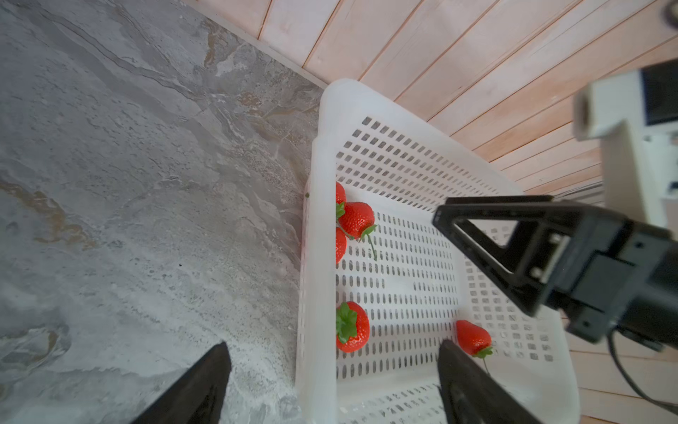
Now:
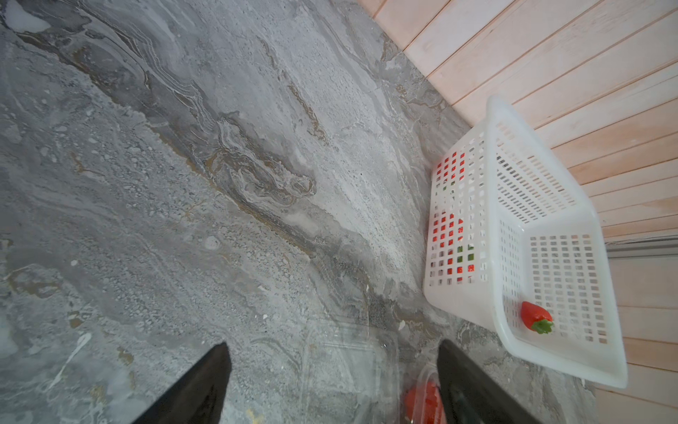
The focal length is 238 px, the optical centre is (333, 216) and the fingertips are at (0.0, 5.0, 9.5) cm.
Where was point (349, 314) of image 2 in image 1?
out of view
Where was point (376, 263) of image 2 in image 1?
[229, 396]
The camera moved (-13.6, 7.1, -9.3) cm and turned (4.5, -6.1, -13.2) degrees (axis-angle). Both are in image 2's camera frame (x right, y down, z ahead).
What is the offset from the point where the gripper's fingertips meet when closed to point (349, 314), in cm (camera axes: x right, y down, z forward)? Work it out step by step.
Match in image 1: out of view, so can't triangulate
Estimated depth ≈ 23.7 cm
Right of the camera ≈ 1.6 cm
Down from the camera ≈ 9.1 cm
Offset = (right, down, depth) - fingertips = (1.6, 9.1, 23.7) - (0.0, 5.0, 9.5) = (1.6, 4.1, 14.2) cm
If I closed now, would that point be between the fingertips? no
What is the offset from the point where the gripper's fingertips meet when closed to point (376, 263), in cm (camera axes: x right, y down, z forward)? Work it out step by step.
Match in image 1: (229, 396)
Lens distortion: small
Without the rotation = (229, 396) rotated by (-4.5, 6.1, 13.2) degrees = (213, 390)
Disparity in x = 213 - 376 = -163 px
Pixels from centre = 213 - 333 = -120 px
Depth = (focal length * move right - pixels from centre * move ahead) / disparity = (238 * (-13.6) - (-120) * (-9.3)) / (-163) = (-3236.8 - 1116) / (-163) = -4352.8 / (-163) = 26.7 cm
Right of the camera ≈ 4.9 cm
Down from the camera ≈ 4.9 cm
Offset = (right, down, depth) - fingertips = (4.9, 4.9, 26.7) - (0.0, 5.0, 9.5) = (4.9, -0.1, 17.2) cm
If I closed now, would that point be between the fingertips? no
